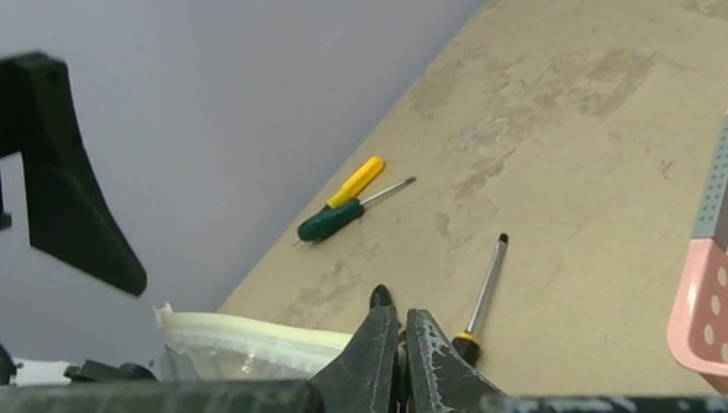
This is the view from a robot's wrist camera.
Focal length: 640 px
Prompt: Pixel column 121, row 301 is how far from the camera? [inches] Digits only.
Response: 31.8

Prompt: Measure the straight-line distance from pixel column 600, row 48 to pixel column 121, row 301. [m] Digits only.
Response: 0.628

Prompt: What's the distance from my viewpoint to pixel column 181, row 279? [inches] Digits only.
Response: 32.6

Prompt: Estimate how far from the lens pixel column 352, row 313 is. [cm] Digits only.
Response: 60.8

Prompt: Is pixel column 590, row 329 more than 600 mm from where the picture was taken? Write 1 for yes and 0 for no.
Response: 0

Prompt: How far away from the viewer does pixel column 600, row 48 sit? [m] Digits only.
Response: 0.596

